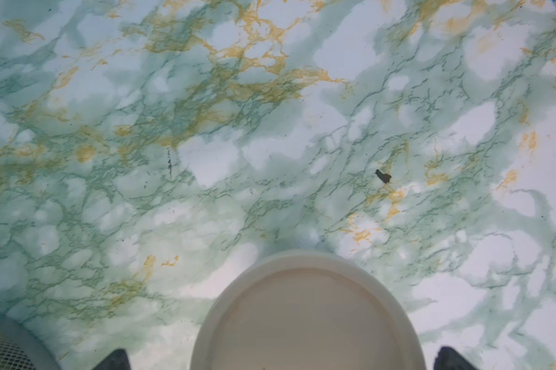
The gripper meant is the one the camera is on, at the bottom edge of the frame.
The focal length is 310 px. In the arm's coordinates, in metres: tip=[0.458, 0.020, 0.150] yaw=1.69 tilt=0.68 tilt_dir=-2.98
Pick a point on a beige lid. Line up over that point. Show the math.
Beige lid: pixel (310, 360)
Going straight down, the gripper lands at: (275, 355)
Gap right in the picture ≈ 0.012 m
Gap up in the picture ≈ -0.001 m
Picture right, in the arm's axes = (cos(yaw), sin(yaw)) = (cos(1.69), sin(1.69)) = (-0.119, 0.993)
Picture up, in the arm's axes = (-sin(yaw), cos(yaw)) = (-0.993, -0.119)
Move = gap right × picture right + gap up × picture up = 0.012 × (-0.119, 0.993) + (-0.001) × (-0.993, -0.119) = (0.000, 0.012) m
Goal = tip + move = (0.458, 0.020) + (0.000, 0.012) = (0.458, 0.032) m
Length of the move = √(0.000² + 0.012²) = 0.012 m
Lined up before the move (within 0.02 m)? 0.012 < 0.02, so yes
